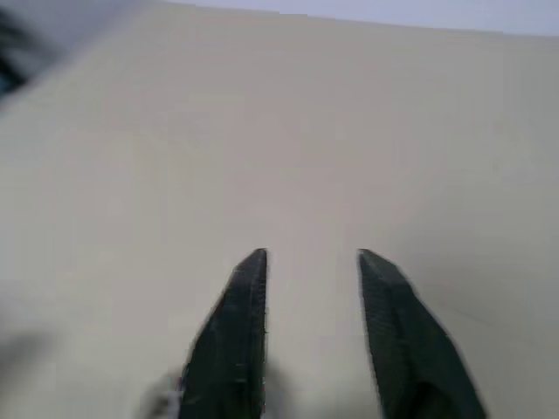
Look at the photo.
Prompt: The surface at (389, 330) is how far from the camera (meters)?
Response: about 0.074 metres

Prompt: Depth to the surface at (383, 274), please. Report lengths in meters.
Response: about 0.085 metres

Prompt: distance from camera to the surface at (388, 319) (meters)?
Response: about 0.075 metres

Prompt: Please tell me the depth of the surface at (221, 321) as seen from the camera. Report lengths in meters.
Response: about 0.071 metres

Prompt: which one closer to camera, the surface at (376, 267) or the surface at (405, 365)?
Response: the surface at (405, 365)

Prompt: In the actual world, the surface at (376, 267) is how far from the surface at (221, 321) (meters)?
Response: about 0.042 metres

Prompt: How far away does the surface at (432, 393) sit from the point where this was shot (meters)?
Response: about 0.061 metres

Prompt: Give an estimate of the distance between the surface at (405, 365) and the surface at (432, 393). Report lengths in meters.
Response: about 0.006 metres

